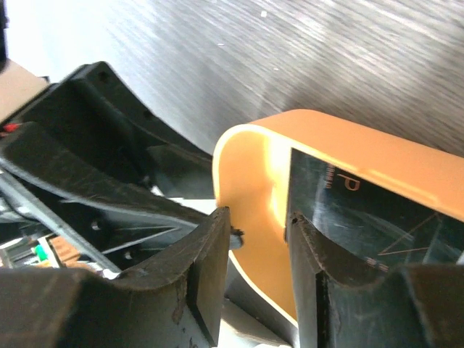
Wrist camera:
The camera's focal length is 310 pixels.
- How far sideways must you move the gripper to be aligned with the black VIP credit card near (391, 230)? Round it.
- right 6 centimeters
